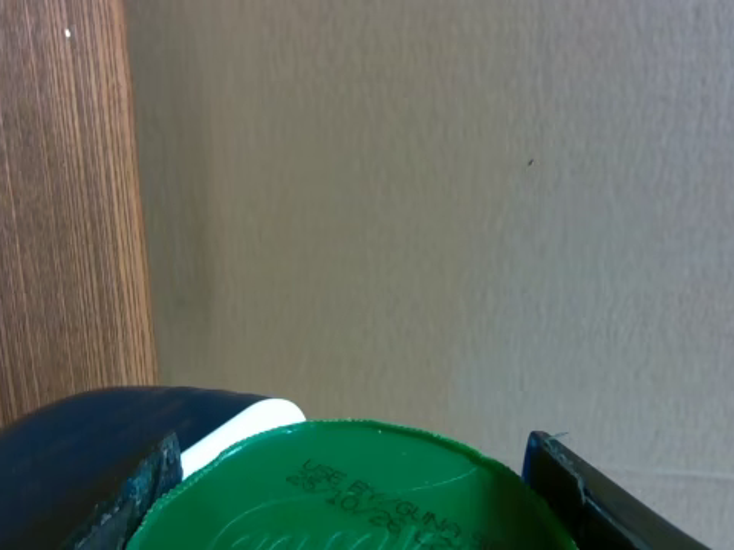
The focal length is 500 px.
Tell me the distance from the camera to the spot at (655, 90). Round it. 19 centimeters
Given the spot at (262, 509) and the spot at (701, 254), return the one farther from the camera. the spot at (701, 254)
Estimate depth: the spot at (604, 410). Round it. 21 centimeters
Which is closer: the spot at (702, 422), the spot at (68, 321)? the spot at (68, 321)
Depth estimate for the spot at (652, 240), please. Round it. 20 centimeters
